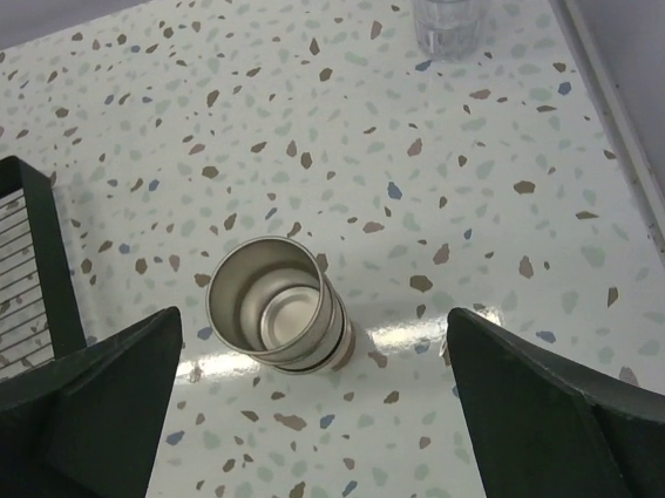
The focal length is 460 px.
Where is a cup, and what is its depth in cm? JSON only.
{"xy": [450, 4], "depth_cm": 41.9}
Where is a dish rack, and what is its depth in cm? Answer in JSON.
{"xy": [5, 312], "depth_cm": 52.9}
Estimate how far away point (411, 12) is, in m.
0.53
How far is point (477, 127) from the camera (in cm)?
46.9
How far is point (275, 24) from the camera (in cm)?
57.3
